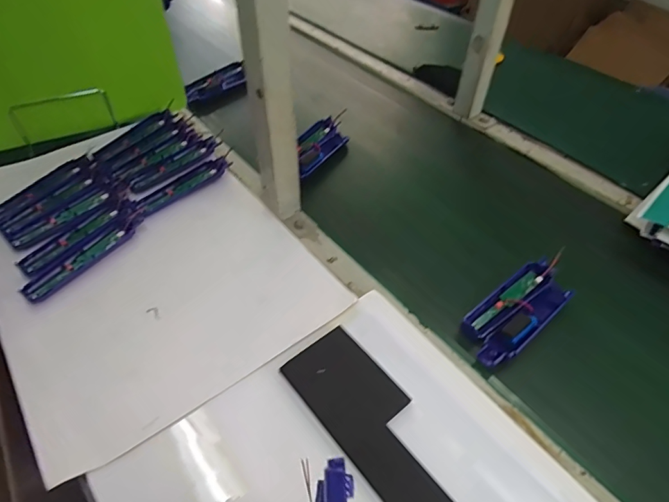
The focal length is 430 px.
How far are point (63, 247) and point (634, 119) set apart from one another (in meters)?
1.121

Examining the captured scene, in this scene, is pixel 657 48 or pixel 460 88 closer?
pixel 460 88

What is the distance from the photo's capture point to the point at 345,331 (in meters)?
0.521

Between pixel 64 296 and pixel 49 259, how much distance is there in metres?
0.064

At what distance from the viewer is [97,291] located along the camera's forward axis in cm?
54.3

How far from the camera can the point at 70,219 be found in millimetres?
602

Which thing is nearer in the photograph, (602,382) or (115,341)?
(115,341)

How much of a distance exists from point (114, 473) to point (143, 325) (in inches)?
6.62

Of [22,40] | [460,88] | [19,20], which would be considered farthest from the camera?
[460,88]

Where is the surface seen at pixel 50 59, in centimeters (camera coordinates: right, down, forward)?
(-38.8, -26.2, 58.5)

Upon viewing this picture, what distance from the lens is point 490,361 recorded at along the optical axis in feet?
1.634

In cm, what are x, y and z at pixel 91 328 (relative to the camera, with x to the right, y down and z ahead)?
(-29.2, 9.4, 51.6)

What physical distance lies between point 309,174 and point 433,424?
44.8cm

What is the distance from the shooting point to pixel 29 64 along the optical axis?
1.883ft

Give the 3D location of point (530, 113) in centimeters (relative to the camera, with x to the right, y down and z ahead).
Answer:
(45.0, -31.6, 98.4)

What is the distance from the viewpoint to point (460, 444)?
453mm

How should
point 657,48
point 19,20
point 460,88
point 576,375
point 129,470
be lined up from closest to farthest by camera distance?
point 129,470 < point 19,20 < point 460,88 < point 576,375 < point 657,48

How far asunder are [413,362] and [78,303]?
0.419 metres

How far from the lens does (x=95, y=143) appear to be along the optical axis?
2.398 ft

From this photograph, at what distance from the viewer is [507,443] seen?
45.3cm

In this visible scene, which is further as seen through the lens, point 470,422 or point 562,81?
point 562,81

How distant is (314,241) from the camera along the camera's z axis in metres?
0.633

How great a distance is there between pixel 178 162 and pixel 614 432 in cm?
96.5
